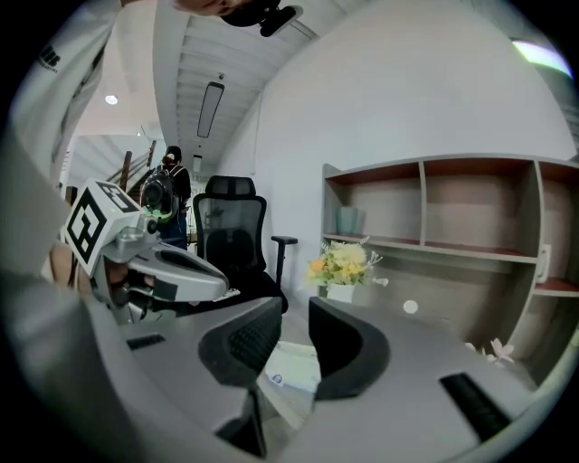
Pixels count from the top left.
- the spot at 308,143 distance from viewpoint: 70.2 centimeters
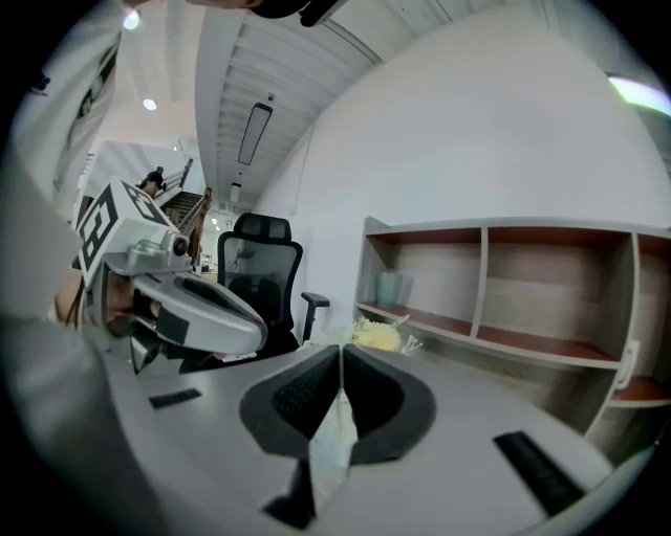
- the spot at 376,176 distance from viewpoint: 63.0 centimeters
